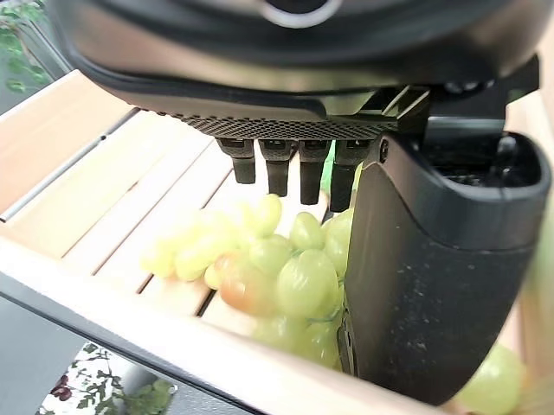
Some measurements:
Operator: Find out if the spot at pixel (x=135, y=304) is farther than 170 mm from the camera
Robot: no
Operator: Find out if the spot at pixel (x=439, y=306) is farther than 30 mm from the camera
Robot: yes
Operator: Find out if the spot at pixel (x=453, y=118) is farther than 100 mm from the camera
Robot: no
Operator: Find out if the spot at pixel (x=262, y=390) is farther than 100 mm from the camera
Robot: no
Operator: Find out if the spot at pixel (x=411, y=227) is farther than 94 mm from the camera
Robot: no
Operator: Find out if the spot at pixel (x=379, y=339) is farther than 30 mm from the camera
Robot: yes
